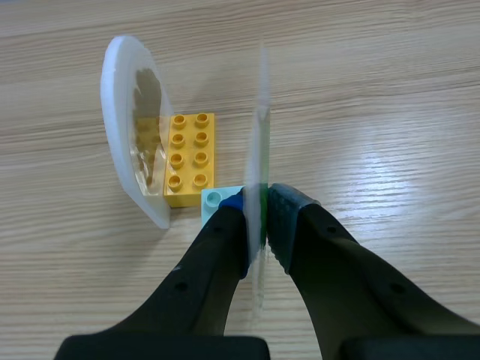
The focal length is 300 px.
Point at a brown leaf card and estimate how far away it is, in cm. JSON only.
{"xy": [141, 112], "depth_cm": 14.8}
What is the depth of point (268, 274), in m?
0.175
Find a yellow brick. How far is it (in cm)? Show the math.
Location: (188, 159)
Edges: (168, 160), (214, 160)
Size in the image = 214 − 168 = 46 px
True size ≈ 3.0 cm
Depth = focal length × true size ÷ size in the image = 300 × 3.0 ÷ 46 = 19.6 cm
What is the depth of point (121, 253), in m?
0.196
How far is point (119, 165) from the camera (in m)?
0.122
